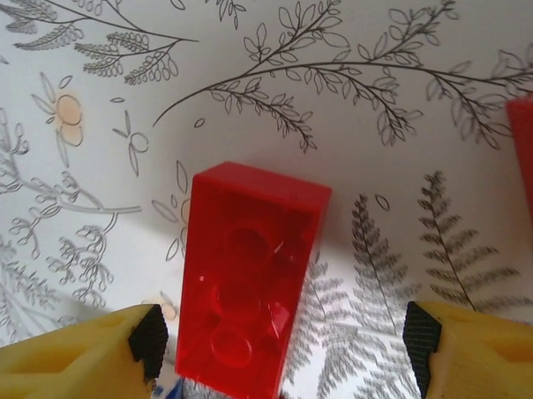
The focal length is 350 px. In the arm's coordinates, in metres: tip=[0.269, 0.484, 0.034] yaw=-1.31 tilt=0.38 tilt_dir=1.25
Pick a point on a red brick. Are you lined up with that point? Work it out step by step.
Red brick: at (252, 284)
Where the gripper would land: (285, 318)
Offset right in the image ≈ -0.007 m
Offset up in the image ≈ 0.012 m
Image right, in the arm's axes = (cos(yaw), sin(yaw)) = (cos(-1.31), sin(-1.31)) = (0.258, -0.966)
Image up, in the arm's axes = (-sin(yaw), cos(yaw)) = (0.966, 0.258)
Move = offset right × image right + offset up × image up = -0.007 × (0.258, -0.966) + 0.012 × (0.966, 0.258) = (0.010, 0.010) m
New position = tip + move = (0.269, 0.484) + (0.010, 0.010) = (0.279, 0.494) m
Length of the move = √(0.010² + 0.010²) = 0.014 m
Lined up (within 0.02 m)? 0.014 < 0.02, so yes
